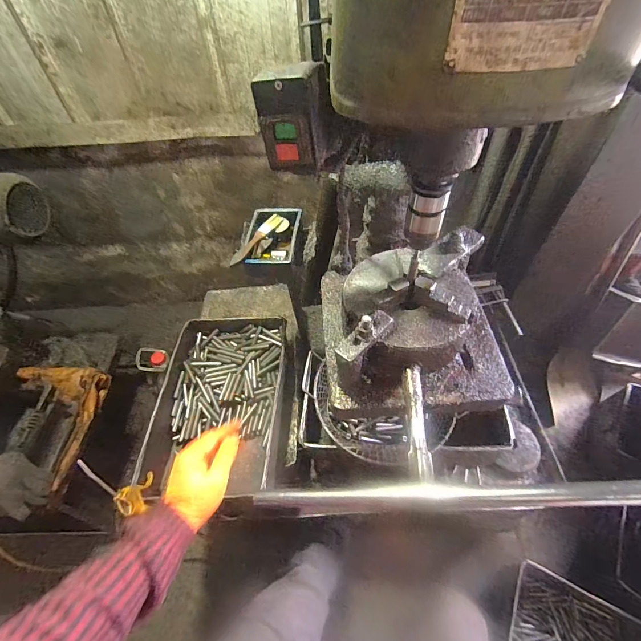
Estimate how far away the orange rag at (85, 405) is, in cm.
100.6
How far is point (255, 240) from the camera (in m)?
0.648
